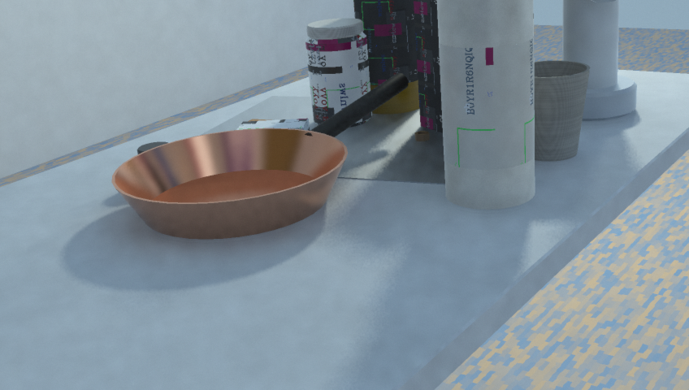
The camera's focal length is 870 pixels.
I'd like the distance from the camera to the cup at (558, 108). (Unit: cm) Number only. 91.2
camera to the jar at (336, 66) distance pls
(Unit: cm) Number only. 110.0
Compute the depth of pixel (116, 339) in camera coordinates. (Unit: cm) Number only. 64.8
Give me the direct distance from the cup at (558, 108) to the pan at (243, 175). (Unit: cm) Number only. 35.1
